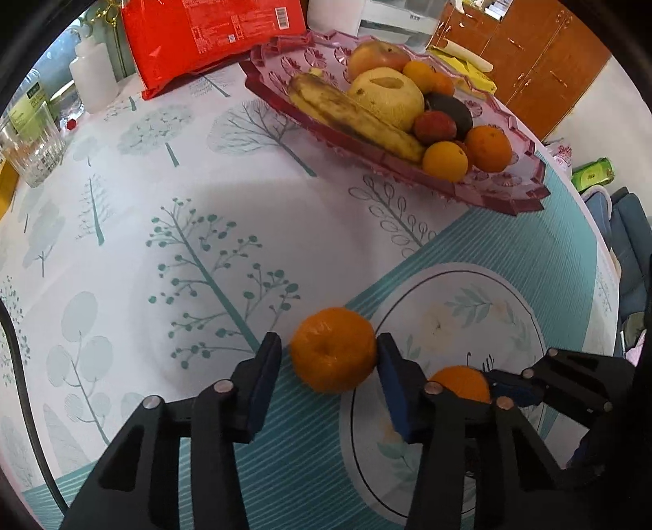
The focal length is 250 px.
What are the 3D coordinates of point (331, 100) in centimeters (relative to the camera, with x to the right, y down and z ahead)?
(0.4, -11.5, 13.4)

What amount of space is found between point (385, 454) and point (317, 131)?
0.574ft

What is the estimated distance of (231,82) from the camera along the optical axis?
0.709 ft

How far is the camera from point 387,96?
5.84 inches

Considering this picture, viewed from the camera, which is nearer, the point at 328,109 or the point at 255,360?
the point at 255,360

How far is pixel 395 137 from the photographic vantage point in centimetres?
14.7

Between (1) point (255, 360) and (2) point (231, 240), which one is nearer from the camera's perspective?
(1) point (255, 360)

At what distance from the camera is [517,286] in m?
0.176

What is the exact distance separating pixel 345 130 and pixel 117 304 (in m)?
0.185

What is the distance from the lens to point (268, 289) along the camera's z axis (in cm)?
14.0

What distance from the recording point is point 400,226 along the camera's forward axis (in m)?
0.172

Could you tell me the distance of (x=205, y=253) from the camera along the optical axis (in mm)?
141

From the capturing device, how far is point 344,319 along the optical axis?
0.356ft

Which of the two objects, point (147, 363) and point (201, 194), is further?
point (201, 194)

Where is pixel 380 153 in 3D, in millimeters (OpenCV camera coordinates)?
(24, -53, 96)

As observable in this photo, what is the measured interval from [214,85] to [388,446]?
1.237ft

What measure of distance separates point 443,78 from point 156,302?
330 mm
